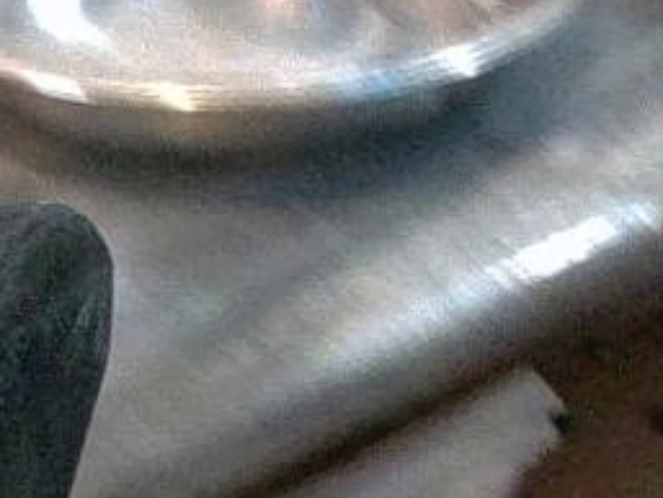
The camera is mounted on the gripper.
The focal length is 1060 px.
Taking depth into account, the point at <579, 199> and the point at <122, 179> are 89 mm apart.
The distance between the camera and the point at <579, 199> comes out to 205 mm.
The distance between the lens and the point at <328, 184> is 205 mm.
